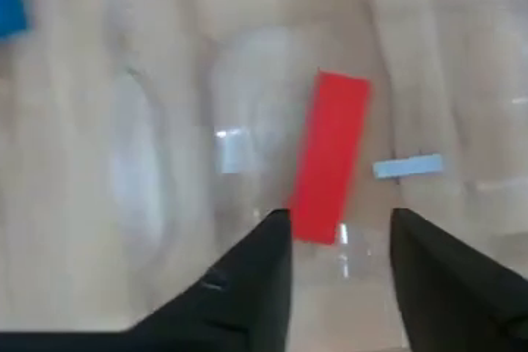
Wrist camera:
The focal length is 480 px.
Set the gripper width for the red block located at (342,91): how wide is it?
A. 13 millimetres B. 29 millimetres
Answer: B
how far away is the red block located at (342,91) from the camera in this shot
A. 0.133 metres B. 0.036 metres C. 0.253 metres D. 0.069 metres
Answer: C
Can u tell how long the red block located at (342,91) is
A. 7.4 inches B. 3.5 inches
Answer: B
